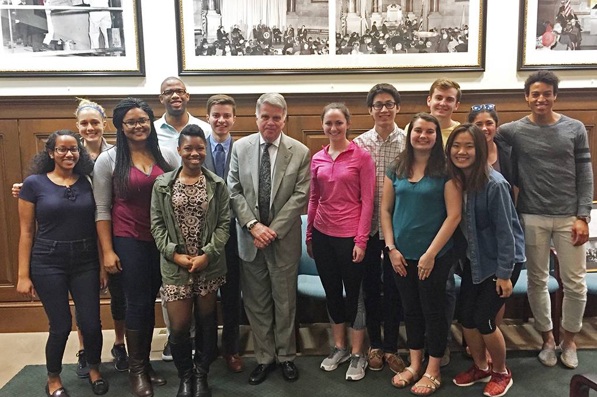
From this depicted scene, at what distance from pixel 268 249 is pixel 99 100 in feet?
6.12

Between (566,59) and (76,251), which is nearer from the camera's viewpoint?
(76,251)

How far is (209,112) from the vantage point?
2.64m

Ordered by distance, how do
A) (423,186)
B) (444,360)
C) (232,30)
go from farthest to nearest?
(232,30), (444,360), (423,186)

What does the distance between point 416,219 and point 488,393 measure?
1039 mm

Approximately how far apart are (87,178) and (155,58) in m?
1.30

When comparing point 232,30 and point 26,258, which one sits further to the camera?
point 232,30

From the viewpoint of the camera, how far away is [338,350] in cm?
266

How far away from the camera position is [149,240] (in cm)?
233

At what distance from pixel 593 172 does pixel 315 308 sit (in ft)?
7.94

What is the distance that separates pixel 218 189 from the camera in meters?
2.28

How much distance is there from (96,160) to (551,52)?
3.29 meters

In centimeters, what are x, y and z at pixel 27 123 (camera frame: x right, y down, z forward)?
(-201, -56, 319)

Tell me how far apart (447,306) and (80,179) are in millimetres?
2229

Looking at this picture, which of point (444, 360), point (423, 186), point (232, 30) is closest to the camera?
point (423, 186)

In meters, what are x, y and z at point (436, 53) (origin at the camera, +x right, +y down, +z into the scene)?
(1.05, -1.11, 3.23)

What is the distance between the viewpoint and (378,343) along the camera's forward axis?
2.63 meters

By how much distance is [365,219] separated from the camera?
2336 mm

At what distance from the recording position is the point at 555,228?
2.54 meters

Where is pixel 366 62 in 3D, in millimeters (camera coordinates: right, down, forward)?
(519, -1041, 3238)

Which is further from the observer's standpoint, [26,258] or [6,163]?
[6,163]

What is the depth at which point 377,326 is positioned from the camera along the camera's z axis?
256cm

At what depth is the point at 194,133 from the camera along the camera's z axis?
7.20ft
